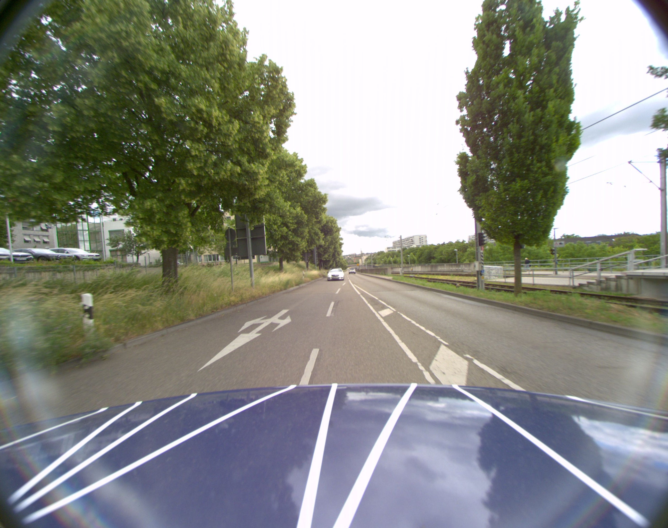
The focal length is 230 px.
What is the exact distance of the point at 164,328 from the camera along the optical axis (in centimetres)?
625

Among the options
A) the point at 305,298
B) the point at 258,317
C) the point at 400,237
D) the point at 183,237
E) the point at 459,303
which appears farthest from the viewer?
the point at 400,237

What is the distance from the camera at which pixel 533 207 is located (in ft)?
26.1

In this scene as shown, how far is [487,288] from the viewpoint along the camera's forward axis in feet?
49.6

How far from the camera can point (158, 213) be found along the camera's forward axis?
6.40 m

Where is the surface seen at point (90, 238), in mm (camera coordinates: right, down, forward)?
(-46068, -5374, 44129)

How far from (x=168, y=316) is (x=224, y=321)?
5.09 ft

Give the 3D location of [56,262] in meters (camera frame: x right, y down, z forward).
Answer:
(-21.57, -0.36, 18.13)

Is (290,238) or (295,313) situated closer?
(295,313)

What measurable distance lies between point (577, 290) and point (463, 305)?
8207 mm

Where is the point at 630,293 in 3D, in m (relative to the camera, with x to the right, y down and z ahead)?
(12.80, 1.16, 10.16)

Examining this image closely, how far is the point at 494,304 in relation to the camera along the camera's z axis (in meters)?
8.16

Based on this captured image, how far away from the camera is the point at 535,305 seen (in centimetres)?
703

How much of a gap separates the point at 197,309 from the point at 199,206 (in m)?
3.46

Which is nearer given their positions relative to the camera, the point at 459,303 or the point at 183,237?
the point at 183,237

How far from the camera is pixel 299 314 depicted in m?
8.32

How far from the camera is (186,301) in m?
7.94

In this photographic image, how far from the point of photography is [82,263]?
778 inches

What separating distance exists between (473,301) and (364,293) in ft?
19.3

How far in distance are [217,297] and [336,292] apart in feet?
25.3

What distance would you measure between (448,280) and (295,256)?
52.3 ft

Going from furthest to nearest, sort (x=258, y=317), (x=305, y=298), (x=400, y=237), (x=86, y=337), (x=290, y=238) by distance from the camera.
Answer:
1. (x=400, y=237)
2. (x=290, y=238)
3. (x=305, y=298)
4. (x=258, y=317)
5. (x=86, y=337)

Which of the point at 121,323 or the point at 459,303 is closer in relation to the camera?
the point at 121,323
